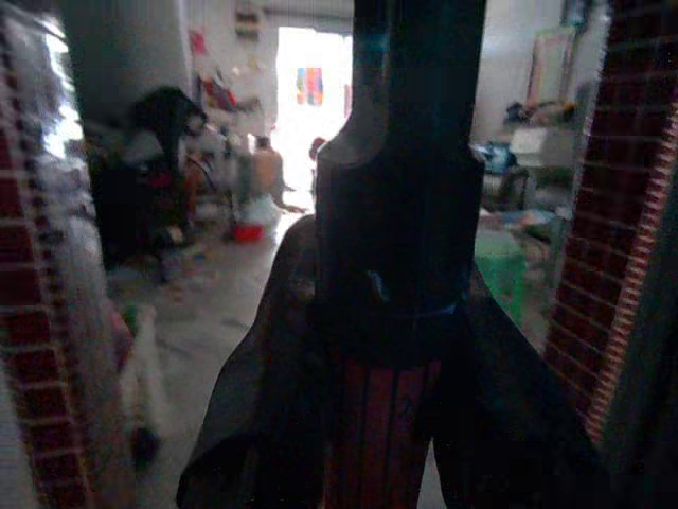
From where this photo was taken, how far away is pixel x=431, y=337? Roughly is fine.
0.06 m.
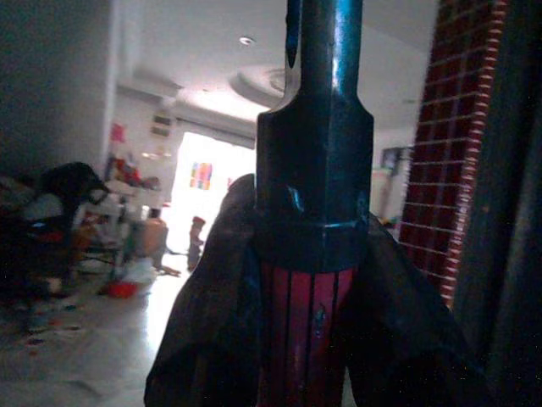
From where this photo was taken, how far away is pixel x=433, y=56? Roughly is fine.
0.84 m.
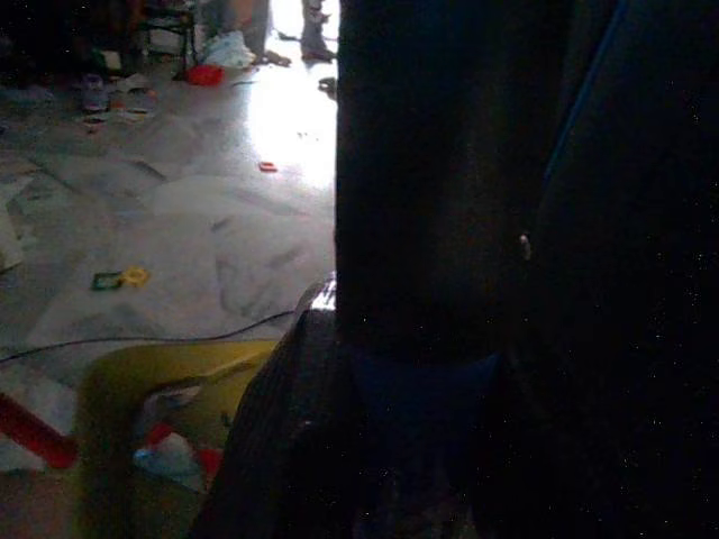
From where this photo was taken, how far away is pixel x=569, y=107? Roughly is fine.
0.65 m.
